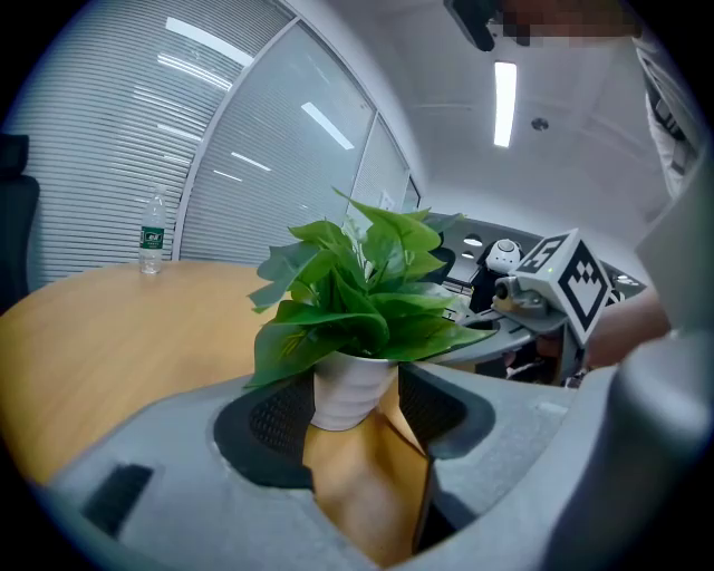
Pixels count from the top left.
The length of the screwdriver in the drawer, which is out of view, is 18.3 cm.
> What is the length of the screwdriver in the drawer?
The screwdriver in the drawer is 18.3 cm long.
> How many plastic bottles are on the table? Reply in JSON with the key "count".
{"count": 1}
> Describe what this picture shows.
A gripper with dark pads is around a white pot holding a leafy green plant at a wooden table, in a room with glass partitions and blinds.
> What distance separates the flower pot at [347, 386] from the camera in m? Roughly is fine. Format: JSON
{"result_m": 0.1}
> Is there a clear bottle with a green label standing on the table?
Yes, a clear bottle with a green label is on the table.
